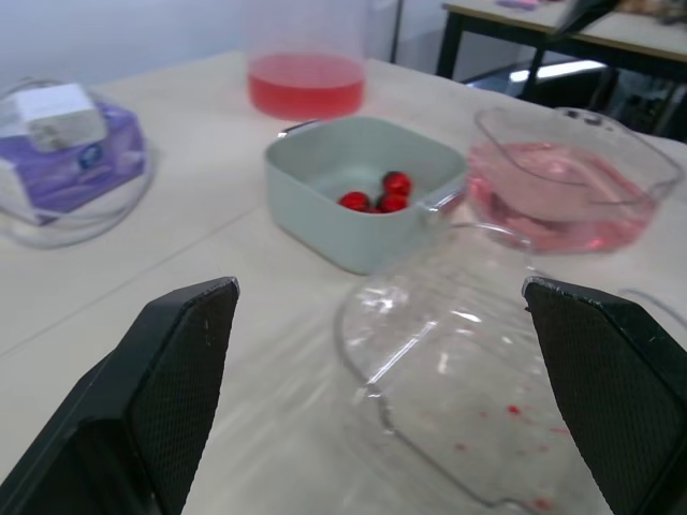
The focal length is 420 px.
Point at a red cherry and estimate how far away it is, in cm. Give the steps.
Location: (397, 182)
Edge pixels: (382, 181), (412, 185)
Size in the image = √((412 - 382)² + (185 - 181)²) = 30 px
Physical size ≈ 2.9 cm
Distance = focal length · physical size / size in the image = 420 · 2.9 / 30 = 40.6 cm
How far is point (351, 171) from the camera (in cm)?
44.9
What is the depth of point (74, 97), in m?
0.376
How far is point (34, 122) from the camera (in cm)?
34.3
